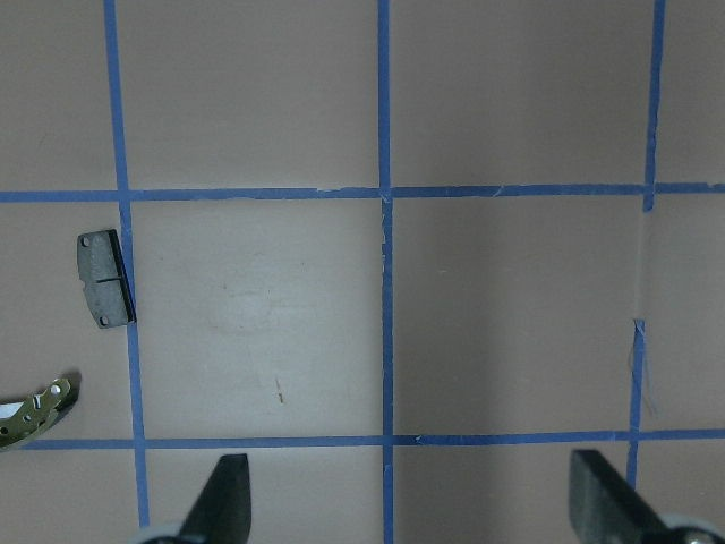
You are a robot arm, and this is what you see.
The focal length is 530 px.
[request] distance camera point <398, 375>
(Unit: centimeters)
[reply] About 50.2 centimeters.
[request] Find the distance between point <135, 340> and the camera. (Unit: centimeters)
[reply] About 49.5 centimeters.
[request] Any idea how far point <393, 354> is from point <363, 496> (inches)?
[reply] About 5.8 inches.
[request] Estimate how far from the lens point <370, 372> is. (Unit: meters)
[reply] About 0.501 meters.
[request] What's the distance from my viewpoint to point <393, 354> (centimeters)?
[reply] About 49.9 centimeters.
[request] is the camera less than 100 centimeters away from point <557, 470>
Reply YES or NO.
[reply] YES.
